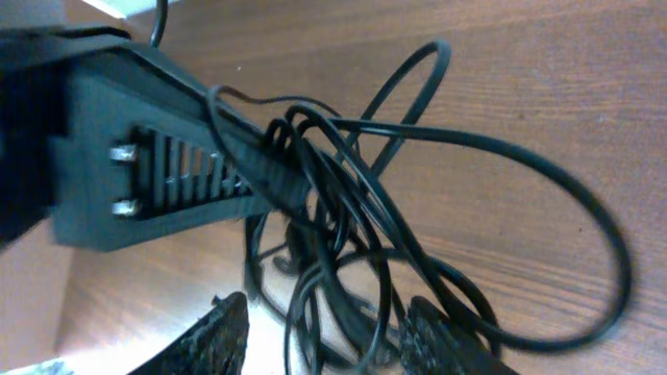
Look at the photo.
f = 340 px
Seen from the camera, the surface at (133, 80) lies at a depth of 104mm.
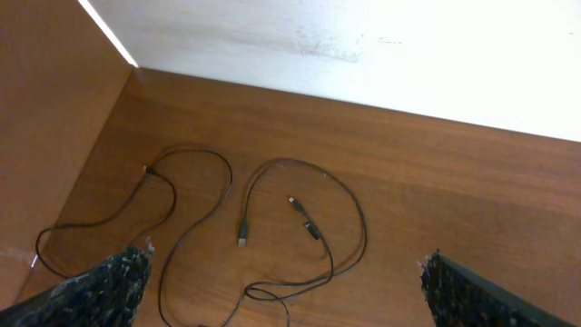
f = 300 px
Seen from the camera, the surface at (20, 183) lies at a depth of 466mm.
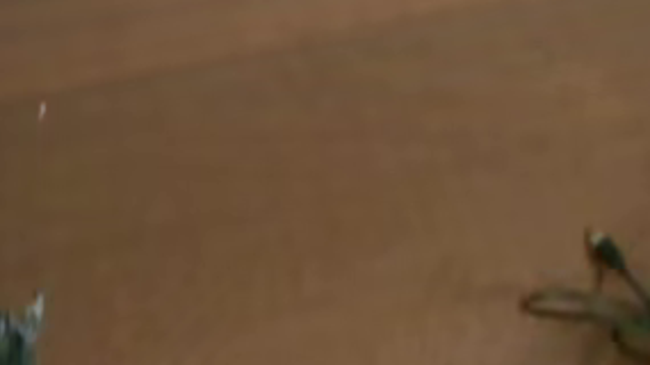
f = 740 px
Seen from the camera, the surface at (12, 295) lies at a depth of 416mm.
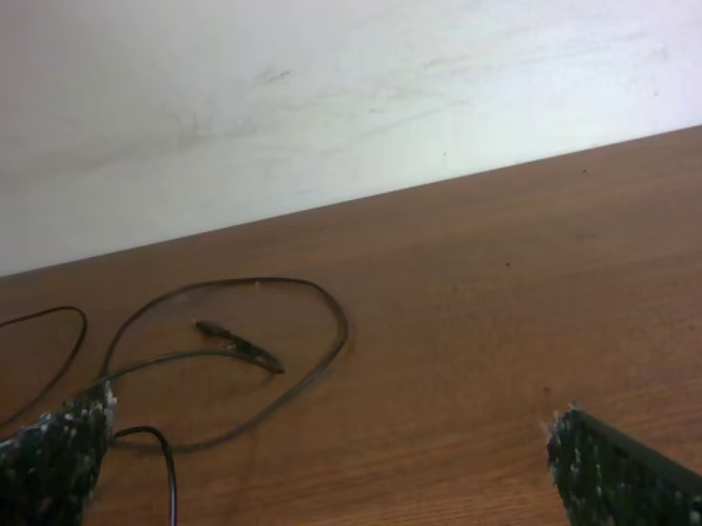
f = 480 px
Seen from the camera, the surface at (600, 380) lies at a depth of 303mm.
